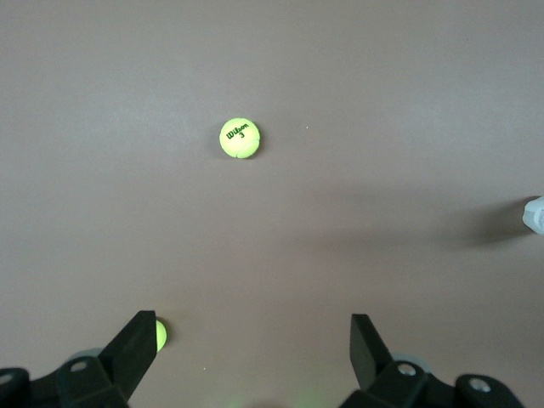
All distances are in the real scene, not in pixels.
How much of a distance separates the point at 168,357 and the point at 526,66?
0.884 metres

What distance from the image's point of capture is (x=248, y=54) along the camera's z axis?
58.3 centimetres

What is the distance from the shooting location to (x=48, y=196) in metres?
0.619

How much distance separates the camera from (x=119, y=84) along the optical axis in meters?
0.588

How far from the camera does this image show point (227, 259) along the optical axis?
2.111 ft

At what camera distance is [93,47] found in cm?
57.7

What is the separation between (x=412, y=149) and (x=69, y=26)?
652 millimetres

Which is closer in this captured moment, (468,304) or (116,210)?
(116,210)

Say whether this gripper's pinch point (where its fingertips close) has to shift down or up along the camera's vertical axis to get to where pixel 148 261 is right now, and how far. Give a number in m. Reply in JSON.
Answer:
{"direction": "down", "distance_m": 0.043}

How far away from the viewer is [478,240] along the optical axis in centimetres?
64.3

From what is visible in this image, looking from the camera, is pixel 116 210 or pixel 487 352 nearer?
pixel 116 210

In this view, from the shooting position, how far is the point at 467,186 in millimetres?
626

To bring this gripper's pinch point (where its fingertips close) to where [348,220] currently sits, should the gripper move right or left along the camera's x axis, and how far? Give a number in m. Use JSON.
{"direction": "right", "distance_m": 0.151}

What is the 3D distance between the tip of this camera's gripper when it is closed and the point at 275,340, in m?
0.550

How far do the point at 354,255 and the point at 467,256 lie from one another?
0.224 m

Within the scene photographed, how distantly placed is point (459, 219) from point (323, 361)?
39.6 cm

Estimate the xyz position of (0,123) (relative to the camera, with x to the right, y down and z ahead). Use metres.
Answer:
(-0.501, -0.153, 0.597)

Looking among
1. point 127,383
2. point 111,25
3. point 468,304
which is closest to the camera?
point 127,383

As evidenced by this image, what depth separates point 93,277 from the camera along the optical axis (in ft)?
2.121

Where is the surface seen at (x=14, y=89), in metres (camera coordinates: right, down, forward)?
(-0.467, -0.212, 0.587)

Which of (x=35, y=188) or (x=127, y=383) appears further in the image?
(x=35, y=188)

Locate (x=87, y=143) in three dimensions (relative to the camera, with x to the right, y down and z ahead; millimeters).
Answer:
(-347, -119, 604)

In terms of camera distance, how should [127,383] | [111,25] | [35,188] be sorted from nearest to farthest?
[127,383] → [111,25] → [35,188]

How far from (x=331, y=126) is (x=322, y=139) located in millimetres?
29

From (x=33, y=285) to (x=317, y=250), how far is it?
0.566 meters

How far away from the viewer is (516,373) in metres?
0.691

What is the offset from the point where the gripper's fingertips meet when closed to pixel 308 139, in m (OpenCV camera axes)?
(0.072, -0.187, 0.444)
